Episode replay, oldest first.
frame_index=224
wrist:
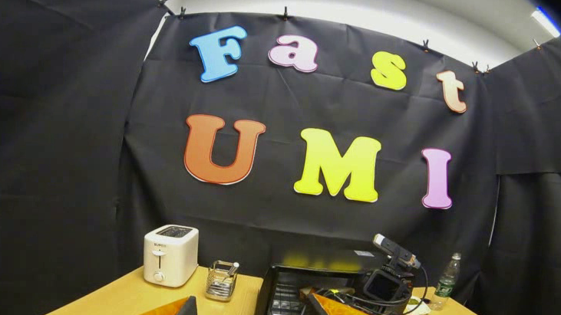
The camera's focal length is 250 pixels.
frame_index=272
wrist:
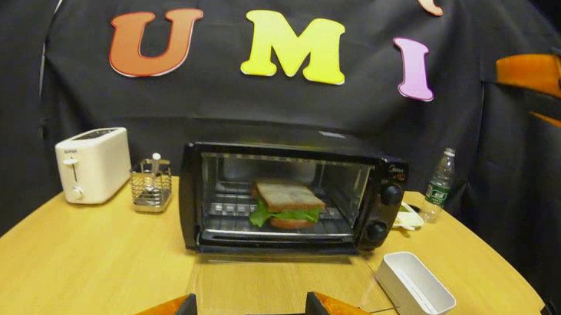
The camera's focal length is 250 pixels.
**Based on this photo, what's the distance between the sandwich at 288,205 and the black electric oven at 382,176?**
148 mm.

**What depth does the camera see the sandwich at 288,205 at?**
361 mm.

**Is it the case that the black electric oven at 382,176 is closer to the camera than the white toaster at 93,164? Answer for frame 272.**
Yes.

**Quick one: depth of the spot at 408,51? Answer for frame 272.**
744 mm.

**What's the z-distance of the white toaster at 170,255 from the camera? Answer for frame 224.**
519 mm.

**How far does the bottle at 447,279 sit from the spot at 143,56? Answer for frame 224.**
1462 mm.

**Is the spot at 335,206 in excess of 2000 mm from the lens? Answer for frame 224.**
No.

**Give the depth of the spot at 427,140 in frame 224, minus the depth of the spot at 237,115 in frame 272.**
237 mm.

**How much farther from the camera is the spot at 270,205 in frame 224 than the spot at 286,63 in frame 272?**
135 mm.

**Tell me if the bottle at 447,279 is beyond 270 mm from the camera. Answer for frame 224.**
Yes.

